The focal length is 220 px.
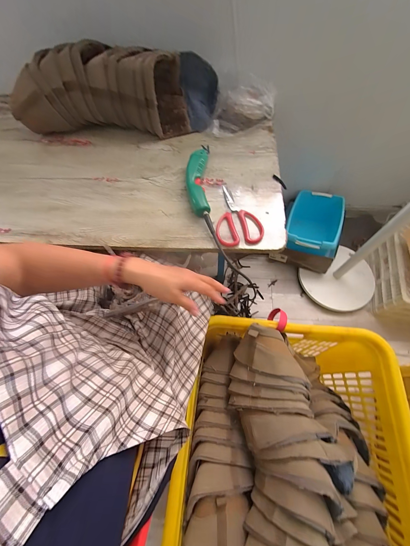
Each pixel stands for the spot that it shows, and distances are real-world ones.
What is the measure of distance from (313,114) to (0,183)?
1.165 metres

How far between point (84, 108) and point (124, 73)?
0.169 m

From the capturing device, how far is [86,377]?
23.6 cm

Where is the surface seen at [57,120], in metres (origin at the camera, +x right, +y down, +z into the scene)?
(-0.434, -0.449, 0.693)

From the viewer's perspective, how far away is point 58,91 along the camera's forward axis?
0.652 meters

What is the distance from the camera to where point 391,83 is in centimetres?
74.7

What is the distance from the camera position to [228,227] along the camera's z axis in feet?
1.728

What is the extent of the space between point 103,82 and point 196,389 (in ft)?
2.835

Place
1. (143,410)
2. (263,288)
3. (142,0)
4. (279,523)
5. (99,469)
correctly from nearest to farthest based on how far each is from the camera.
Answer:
(99,469) → (143,410) → (279,523) → (142,0) → (263,288)

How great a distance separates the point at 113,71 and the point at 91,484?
83.8cm

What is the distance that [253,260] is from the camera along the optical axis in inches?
43.36

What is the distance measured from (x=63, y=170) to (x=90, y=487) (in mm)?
749

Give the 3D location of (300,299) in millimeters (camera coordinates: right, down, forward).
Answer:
(453, 130, 995)

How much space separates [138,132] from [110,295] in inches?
20.62

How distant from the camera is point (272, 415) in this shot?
473mm

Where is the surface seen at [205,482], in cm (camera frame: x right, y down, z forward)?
(0.2, 48.1, 46.7)

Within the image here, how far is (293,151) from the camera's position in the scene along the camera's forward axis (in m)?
1.085

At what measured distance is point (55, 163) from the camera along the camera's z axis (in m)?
0.679

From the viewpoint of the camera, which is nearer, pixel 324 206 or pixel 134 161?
pixel 134 161

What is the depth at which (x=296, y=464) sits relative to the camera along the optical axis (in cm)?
42.1

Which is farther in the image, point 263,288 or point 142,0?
point 263,288

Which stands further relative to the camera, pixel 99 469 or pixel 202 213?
pixel 202 213

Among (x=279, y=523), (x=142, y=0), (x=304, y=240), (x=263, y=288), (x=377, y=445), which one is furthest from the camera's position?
(x=263, y=288)
